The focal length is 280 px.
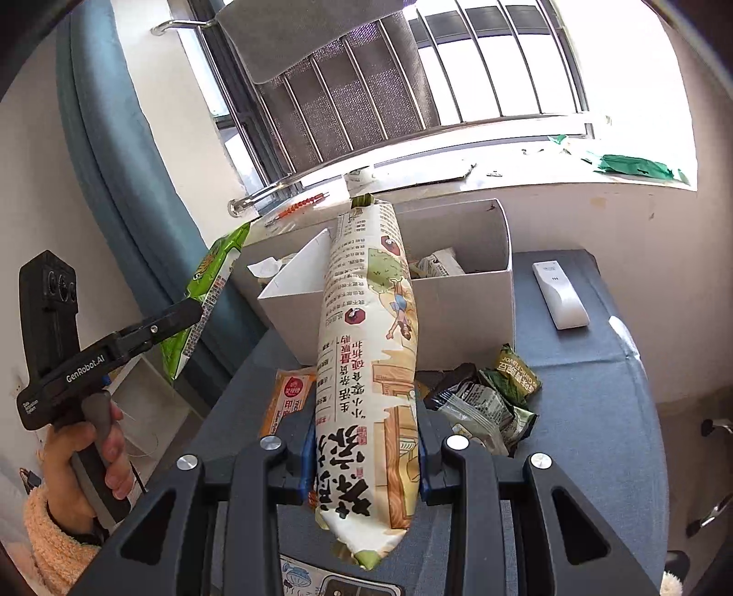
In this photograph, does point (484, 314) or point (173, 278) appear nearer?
point (484, 314)

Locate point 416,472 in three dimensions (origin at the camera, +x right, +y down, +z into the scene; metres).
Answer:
(0.016, 0.047, 0.074)

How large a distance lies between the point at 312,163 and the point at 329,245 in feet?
2.084

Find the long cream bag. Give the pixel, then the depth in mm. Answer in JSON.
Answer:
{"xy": [371, 367], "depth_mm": 92}

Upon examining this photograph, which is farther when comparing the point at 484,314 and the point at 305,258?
the point at 305,258

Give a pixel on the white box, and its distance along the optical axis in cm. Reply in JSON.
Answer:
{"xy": [458, 294], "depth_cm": 23.3}

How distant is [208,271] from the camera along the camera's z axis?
0.201 metres

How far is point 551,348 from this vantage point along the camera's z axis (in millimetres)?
263

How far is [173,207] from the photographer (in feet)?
1.819

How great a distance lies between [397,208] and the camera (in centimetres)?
47.2

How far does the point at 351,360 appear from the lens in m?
0.094

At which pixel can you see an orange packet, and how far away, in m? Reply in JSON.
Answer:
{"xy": [289, 394], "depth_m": 0.311}

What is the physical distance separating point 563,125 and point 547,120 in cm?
16.3

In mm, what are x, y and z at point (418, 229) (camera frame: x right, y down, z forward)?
(88, -134, 413)

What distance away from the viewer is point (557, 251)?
1.300 ft

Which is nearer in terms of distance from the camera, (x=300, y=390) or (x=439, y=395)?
(x=439, y=395)

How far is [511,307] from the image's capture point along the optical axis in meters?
0.223

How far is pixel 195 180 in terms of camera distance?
0.683 metres

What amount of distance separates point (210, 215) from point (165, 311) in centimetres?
75.0

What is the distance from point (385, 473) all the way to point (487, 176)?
54.8cm
